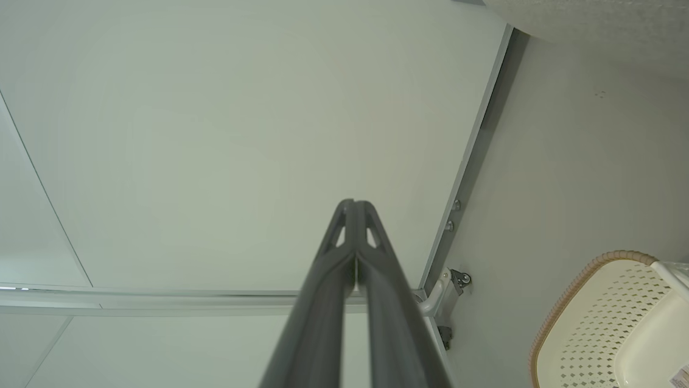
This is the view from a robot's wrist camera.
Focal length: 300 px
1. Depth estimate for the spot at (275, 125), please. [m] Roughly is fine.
Somewhere near 0.75 m.
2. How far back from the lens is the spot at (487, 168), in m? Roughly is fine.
About 0.84 m from the camera.
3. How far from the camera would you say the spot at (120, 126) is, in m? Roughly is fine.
0.71 m from the camera.
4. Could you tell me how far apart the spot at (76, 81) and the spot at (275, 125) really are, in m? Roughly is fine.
~0.45 m
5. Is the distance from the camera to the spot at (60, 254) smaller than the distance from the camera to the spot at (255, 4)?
No
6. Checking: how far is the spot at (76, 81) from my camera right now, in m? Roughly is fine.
0.65 m or so.
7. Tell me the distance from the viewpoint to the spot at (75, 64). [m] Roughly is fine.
It's 0.63 m away.
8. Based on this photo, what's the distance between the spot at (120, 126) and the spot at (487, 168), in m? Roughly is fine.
About 0.97 m apart.
